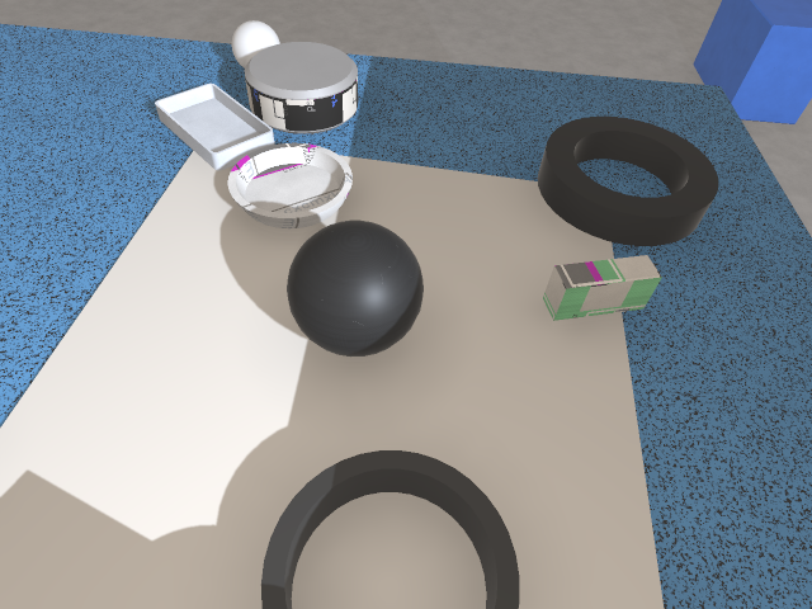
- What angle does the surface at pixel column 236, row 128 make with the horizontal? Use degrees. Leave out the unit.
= 0
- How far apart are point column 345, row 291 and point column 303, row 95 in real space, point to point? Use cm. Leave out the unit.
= 21.6
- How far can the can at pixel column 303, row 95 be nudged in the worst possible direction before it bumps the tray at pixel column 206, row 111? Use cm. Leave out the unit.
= 0.8
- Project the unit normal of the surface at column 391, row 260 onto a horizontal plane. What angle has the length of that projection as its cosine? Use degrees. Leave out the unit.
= 55
